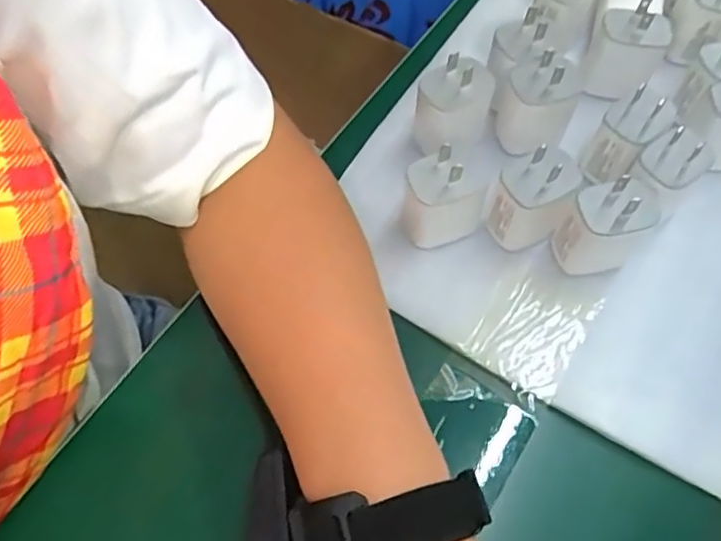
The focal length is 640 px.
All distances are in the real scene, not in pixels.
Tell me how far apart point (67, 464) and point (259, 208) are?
16.8cm

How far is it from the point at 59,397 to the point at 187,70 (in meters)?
0.14

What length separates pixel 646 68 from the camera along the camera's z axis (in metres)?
0.37

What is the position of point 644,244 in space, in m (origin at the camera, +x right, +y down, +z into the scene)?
(0.183, -0.017, 0.397)

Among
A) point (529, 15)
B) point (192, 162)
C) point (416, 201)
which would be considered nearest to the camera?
point (192, 162)

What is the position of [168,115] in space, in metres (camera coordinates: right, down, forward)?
(-0.076, -0.062, 0.260)

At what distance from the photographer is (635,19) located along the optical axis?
0.36 metres

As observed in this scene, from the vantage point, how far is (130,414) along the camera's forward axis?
34.3 centimetres

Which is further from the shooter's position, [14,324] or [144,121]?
[144,121]

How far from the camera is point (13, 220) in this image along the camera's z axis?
0.693ft

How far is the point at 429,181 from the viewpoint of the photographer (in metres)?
0.32

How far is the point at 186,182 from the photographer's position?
0.28 m

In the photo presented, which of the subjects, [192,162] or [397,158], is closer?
[192,162]

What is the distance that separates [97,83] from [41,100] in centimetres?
2.0

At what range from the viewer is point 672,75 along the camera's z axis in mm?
423

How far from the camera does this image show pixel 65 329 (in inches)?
9.64

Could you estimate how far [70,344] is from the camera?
251 mm

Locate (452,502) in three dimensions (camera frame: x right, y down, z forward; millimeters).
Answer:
(35, 87, 241)

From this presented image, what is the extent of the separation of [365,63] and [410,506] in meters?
0.68

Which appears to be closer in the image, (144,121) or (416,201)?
(144,121)

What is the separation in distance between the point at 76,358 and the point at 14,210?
72mm

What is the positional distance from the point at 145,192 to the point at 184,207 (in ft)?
0.06

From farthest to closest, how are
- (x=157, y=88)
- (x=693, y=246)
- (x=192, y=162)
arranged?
(x=693, y=246)
(x=192, y=162)
(x=157, y=88)
